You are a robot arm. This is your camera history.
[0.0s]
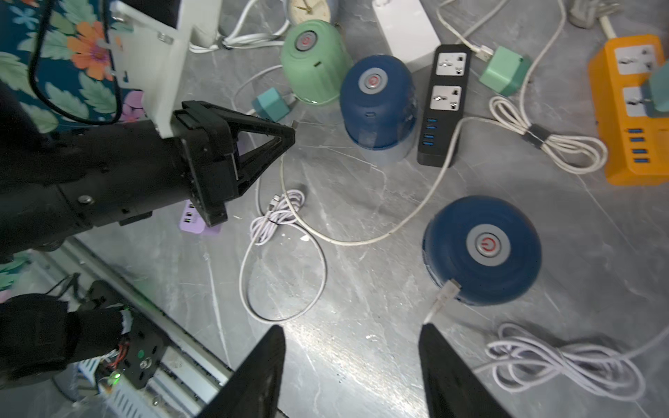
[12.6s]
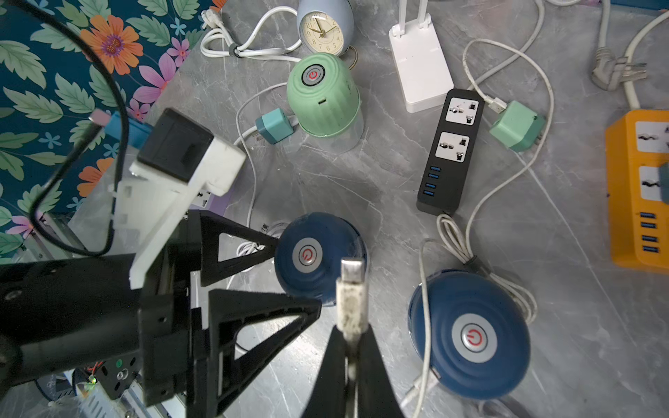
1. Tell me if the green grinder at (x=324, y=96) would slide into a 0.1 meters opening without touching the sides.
Yes.
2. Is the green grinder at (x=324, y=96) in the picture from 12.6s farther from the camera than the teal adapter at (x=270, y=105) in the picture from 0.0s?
No.
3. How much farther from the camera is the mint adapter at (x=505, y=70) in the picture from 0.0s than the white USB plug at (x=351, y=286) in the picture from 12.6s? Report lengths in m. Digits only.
0.215
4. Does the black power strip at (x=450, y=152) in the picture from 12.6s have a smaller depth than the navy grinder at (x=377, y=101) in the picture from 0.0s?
No.
